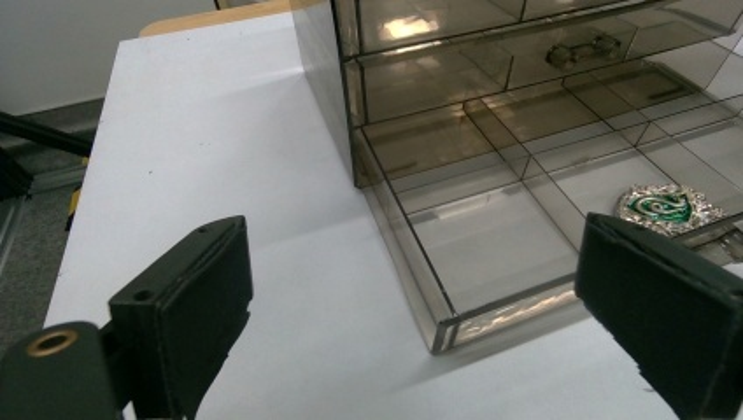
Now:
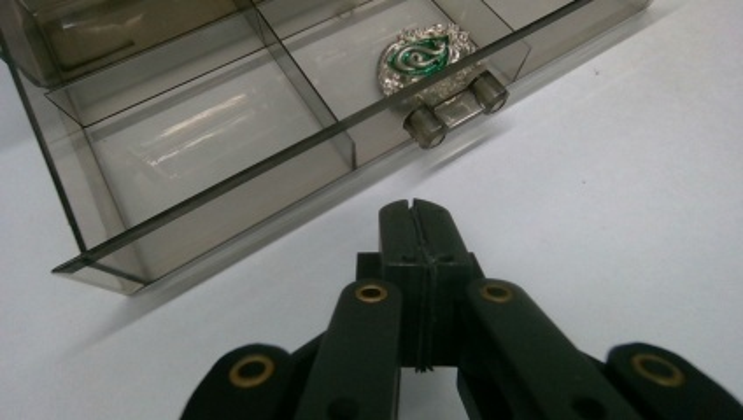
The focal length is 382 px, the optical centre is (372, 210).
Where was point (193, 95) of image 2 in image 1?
[466, 207]
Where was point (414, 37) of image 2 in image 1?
[648, 191]
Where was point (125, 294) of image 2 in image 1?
[430, 352]
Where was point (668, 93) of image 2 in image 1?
out of view
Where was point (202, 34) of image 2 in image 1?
[467, 163]
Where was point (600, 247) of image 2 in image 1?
out of view
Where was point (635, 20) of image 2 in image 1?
out of view
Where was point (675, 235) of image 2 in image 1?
out of view
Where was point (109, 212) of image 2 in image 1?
[412, 285]
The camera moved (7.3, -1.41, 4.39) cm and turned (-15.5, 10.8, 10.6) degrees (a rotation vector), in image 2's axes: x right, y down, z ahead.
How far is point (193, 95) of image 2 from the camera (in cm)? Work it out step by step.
In image 1: (466, 207)
Lens distortion: small
Without the rotation = (466, 207) rotated by (15.5, -10.8, -10.6) degrees = (383, 92)
Shift in x = 383 − 193 = 190 px
Pixels from centre = 383 − 372 = 11 px
Depth = (focal length × move right − pixels from centre × move ahead) ÷ shift = (382 × 7.3 − 11 × 4.39) ÷ 190 = (2788.6 − 48.29) ÷ 190 = 2740.31 ÷ 190 = 14.4 cm
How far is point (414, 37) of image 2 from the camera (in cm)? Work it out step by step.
In image 1: (648, 191)
Lens distortion: small
Without the rotation = (648, 191) rotated by (15.5, -10.8, -10.6) degrees = (547, 49)
Shift in x = 547 − 414 = 133 px
Pixels from centre = 547 − 372 = 175 px
Depth = (focal length × move right − pixels from centre × move ahead) ÷ shift = (382 × 7.3 − 175 × 4.39) ÷ 133 = (2788.6 − 768.25) ÷ 133 = 2020.35 ÷ 133 = 15.2 cm
